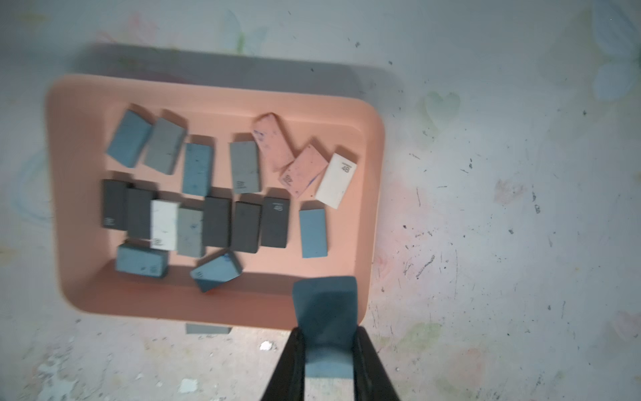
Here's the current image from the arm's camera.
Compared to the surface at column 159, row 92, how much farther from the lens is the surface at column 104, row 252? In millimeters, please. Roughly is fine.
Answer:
32 mm.
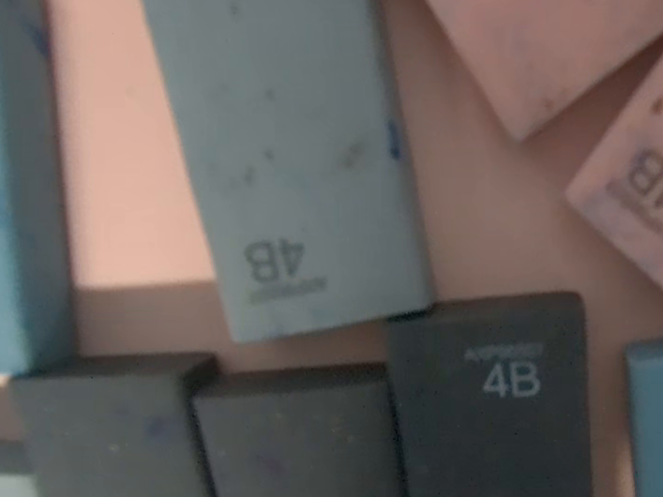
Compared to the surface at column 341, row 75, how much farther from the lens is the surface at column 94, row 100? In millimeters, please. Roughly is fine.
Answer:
22 mm.
